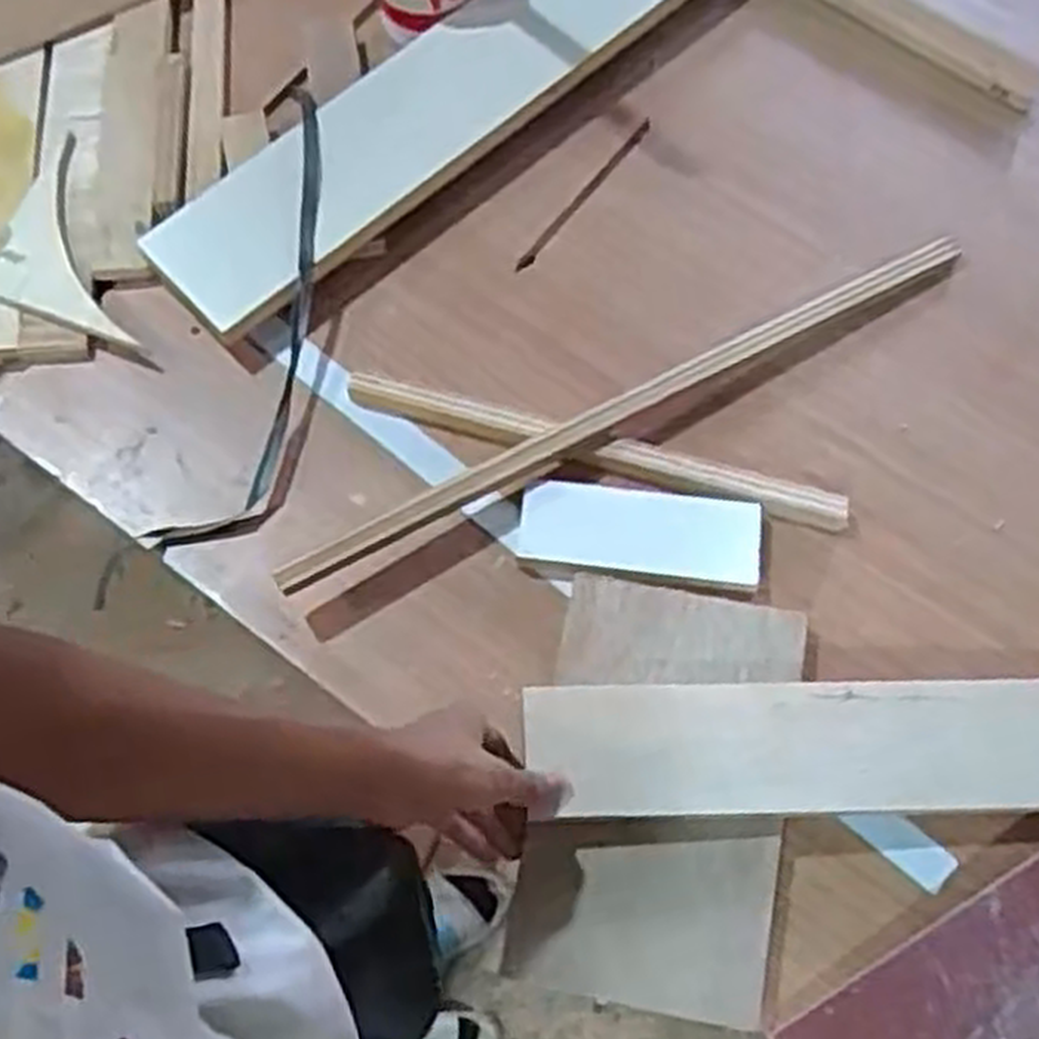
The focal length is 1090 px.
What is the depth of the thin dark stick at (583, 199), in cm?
84.7
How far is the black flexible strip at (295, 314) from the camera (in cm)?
79.9
